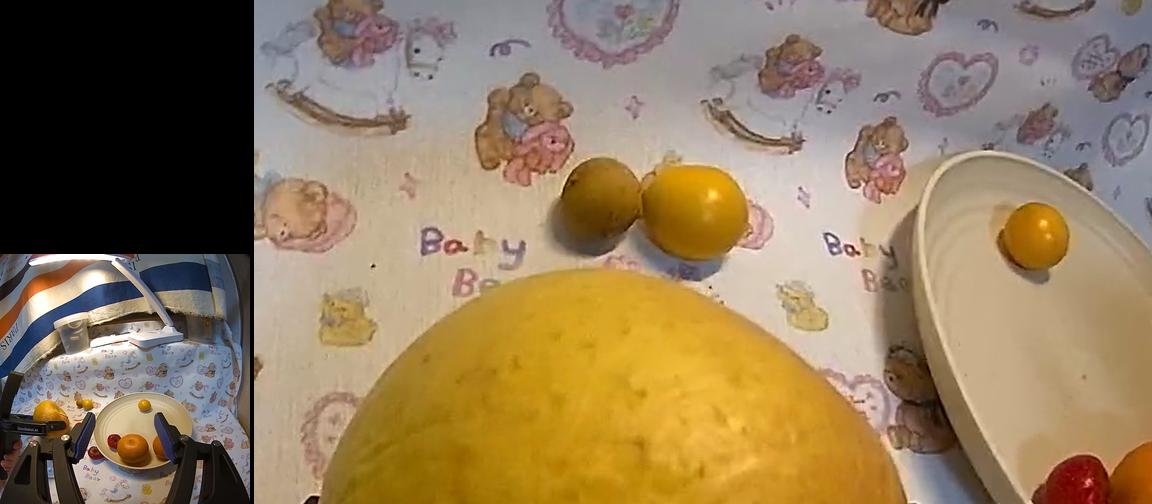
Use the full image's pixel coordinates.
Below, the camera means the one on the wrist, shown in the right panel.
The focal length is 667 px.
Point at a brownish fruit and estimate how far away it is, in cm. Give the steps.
Position in the image: (601, 204)
Edges: (567, 236), (630, 167)
Span in pixels = √((630 − 567)² + (236 − 167)²) = 93 px
Real span ≈ 2.6 cm
Distance from the camera = focal length × real span ÷ span in pixels = 667 × 2.6 ÷ 93 = 18.6 cm
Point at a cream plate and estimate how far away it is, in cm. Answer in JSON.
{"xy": [1046, 377], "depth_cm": 20.1}
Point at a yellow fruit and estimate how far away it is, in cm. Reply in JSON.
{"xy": [695, 213], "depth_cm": 18.3}
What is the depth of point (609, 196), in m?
0.18
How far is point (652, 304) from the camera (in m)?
0.08
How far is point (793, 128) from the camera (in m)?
0.22
